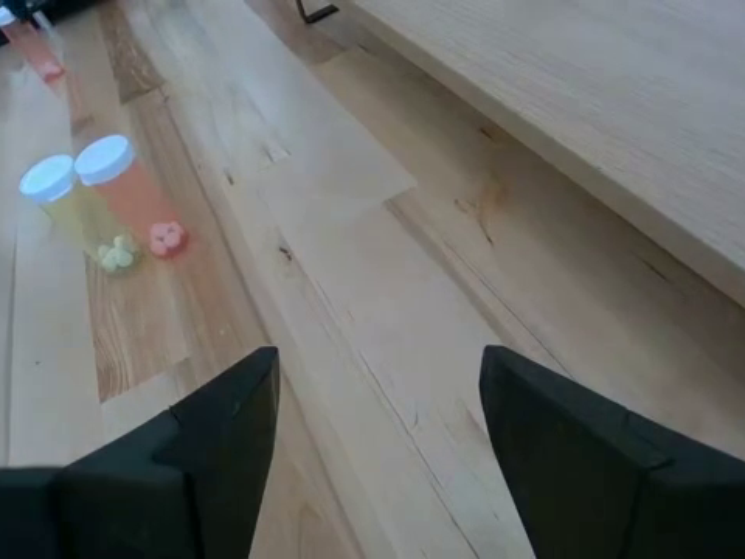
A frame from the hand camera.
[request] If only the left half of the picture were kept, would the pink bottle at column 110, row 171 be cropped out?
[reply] no
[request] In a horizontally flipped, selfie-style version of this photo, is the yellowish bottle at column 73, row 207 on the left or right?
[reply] right
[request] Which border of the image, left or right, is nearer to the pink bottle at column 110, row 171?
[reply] left
